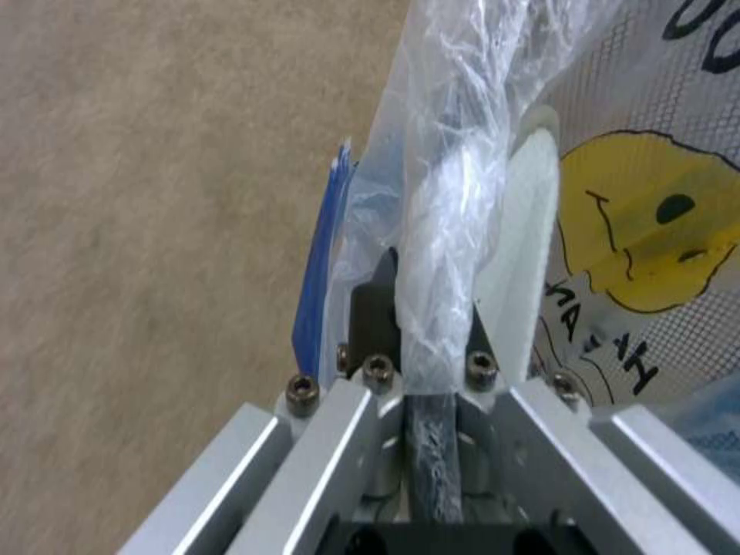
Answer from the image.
Q: point x=92, y=126 further from lens than point x=291, y=33
A. Yes B. No
A: B. No
Q: Of point x=132, y=170 and point x=646, y=97, which has the smaller depth?
A. point x=132, y=170 B. point x=646, y=97
A: B. point x=646, y=97
Q: Tell me the distance from the camera to point x=361, y=71.
A. 0.566 metres B. 0.391 metres
A: A. 0.566 metres
Q: Range to point x=95, y=288?
A. 0.270 metres B. 0.386 metres
A: B. 0.386 metres
Q: What's the camera depth reading for point x=667, y=284?
A. 0.430 metres B. 0.913 metres C. 0.095 metres D. 0.202 metres
A: D. 0.202 metres
Q: Give an estimate of the distance between point x=92, y=126 and point x=95, y=288.
A. 0.086 metres B. 0.046 metres C. 0.160 metres D. 0.299 metres
A: C. 0.160 metres
